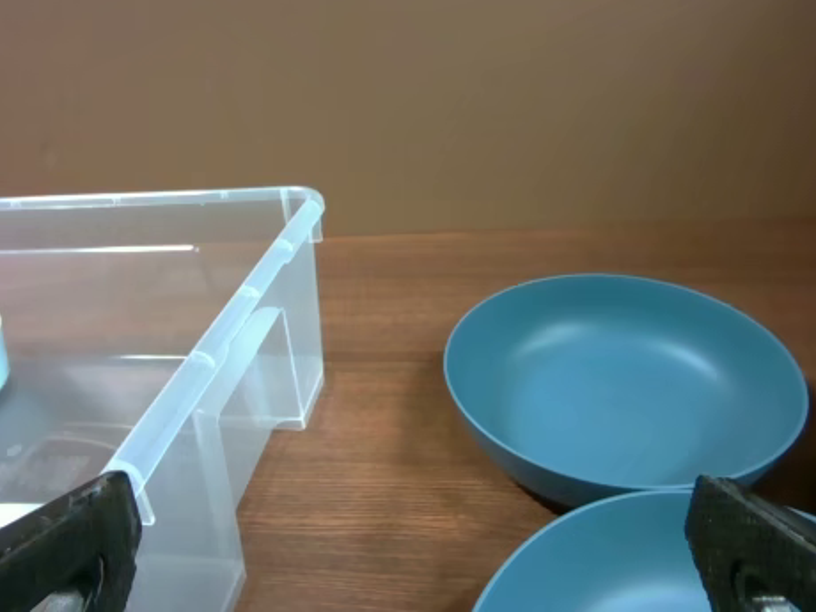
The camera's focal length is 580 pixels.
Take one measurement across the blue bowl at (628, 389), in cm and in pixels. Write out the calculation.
Real size: about 19.2 cm
Edge pixels: (459, 406), (791, 360)
Apparent size = sqrt((791 - 459)^2 + (406 - 360)^2) = 335 px
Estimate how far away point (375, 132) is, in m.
0.575
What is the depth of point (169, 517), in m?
0.220
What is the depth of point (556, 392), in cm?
38.5
